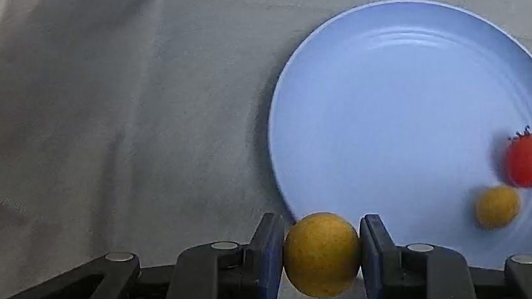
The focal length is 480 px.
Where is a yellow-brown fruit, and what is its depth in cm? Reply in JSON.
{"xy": [321, 262], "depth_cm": 12.5}
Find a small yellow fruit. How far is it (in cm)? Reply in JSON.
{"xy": [497, 208], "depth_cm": 26.9}
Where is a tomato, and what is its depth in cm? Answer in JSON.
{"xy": [529, 160], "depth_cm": 27.9}
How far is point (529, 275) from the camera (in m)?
0.086
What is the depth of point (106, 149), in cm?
27.4
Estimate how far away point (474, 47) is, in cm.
32.5
